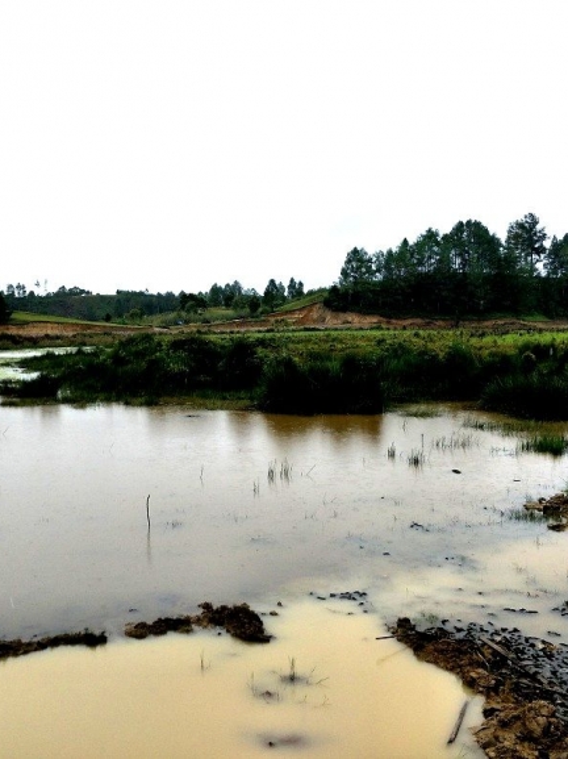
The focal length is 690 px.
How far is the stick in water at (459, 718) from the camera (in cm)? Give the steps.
Endpoints: (468, 697), (450, 745)
True size ≈ 36.0 cm
Size in the image = √((468 − 450)² + (745 − 697)²) = 51 px
Distance = focal length × true size / size in the image = 690 × 36.0 / 51 = 487.1 cm
